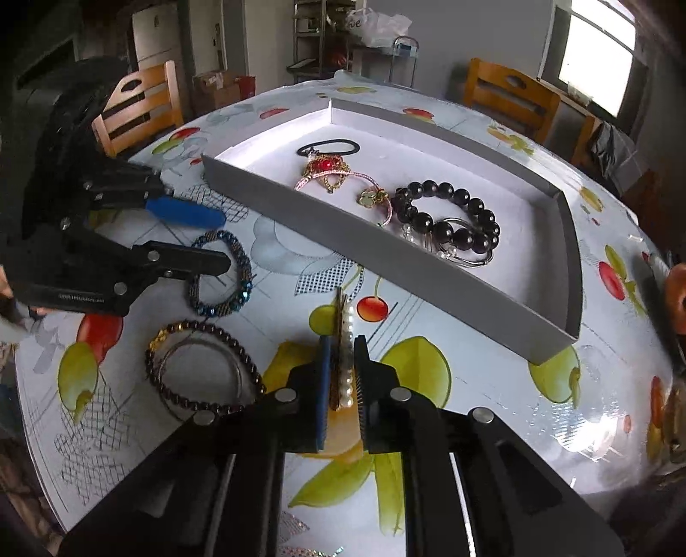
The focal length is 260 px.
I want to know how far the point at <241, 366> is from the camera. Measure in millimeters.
The point at <241, 366> has a depth from the camera of 123 mm.
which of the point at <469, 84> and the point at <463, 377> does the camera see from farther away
From the camera's viewpoint, the farther of the point at <469, 84> and the point at <463, 377> is the point at <469, 84>.
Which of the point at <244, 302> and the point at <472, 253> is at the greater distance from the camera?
Between the point at <244, 302> and the point at <472, 253>, the one lying at greater depth is the point at <472, 253>.
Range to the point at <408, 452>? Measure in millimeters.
The camera's distance to the point at <408, 452> comes out to 56 mm.
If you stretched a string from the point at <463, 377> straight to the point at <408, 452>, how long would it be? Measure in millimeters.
The real-world distance between the point at <463, 377> and the point at <408, 452> is approximately 84 mm.
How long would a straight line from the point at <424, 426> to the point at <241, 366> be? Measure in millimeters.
The distance separating the point at <424, 426> and the point at <241, 366> is roughly 95 mm.
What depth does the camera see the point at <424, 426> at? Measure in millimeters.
The distance from the camera to the point at <424, 426> is 63 mm.
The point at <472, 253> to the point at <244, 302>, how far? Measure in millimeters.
The point at <472, 253> and the point at <244, 302> sit about 156 mm from each other.
